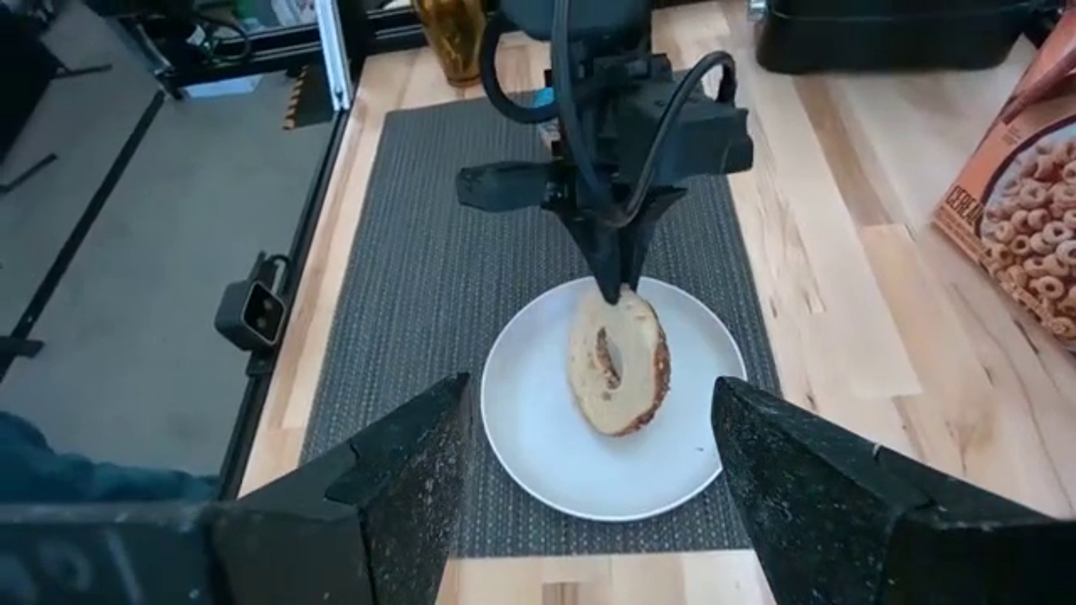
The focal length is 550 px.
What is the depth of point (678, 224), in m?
0.490
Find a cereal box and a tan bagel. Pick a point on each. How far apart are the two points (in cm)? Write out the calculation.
Cereal box: at (1006, 210), depth ≈ 38.2 cm
Tan bagel: at (617, 350), depth ≈ 37.1 cm
Difference in the image plane ≈ 29.5 cm
Depth difference = 38.2 - 37.1 = 1.1 cm
Straight-line distance = √(difference in the image plane² + depth difference²) = √(29.5² + 1.1²) = 29.5 cm
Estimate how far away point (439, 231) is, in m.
0.536
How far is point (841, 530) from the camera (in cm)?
6.7
